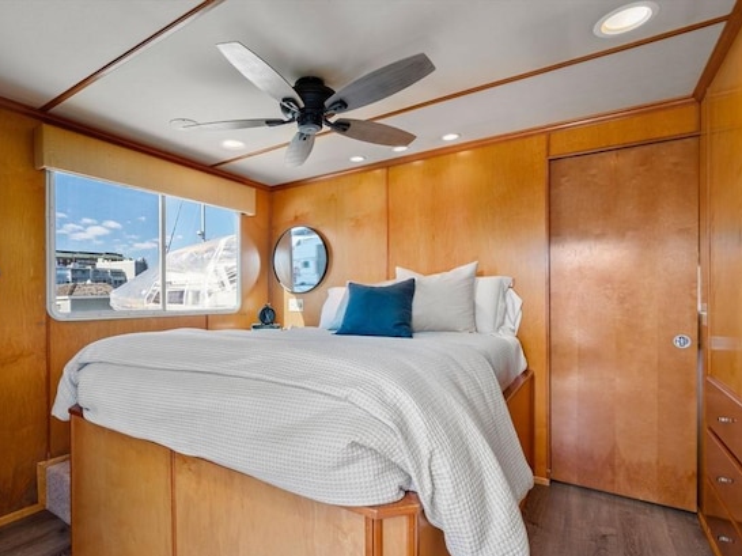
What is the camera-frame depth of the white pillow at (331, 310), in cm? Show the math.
Opposite edges: (340, 286), (326, 330)
Actual span across the line of sight ≈ 37.2 cm
Span in pixels = sqrt((340 - 326)^2 + (330 - 286)^2) = 46 px
Focal length ≈ 410 px
Depth = focal length * actual span / span in pixels = 410 * 37.2 / 46 = 331.6 cm
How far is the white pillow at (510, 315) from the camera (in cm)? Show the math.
Opposite edges: (513, 288), (505, 335)
Actual span across the line of sight ≈ 32.7 cm
Span in pixels = sqrt((513 - 505)^2 + (335 - 288)^2) = 48 px
Depth = focal length * actual span / span in pixels = 410 * 32.7 / 48 = 279.3 cm
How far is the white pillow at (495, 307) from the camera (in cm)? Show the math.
Opposite edges: (493, 275), (493, 332)
Actual span across the line of sight ≈ 38.4 cm
Span in pixels = 332 - 275 = 57 px
Depth = focal length * actual span / span in pixels = 410 * 38.4 / 57 = 276.2 cm
